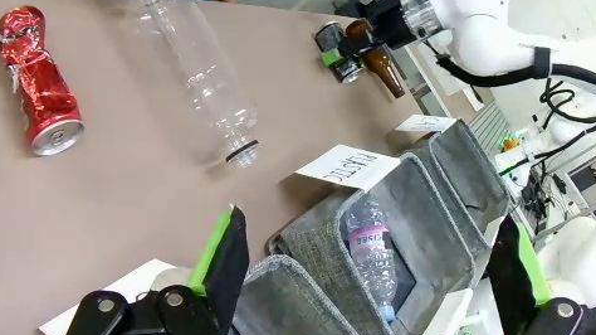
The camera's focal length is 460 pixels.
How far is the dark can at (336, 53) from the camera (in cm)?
86.7
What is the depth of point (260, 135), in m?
0.595
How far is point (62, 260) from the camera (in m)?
0.310
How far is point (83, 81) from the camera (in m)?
0.415
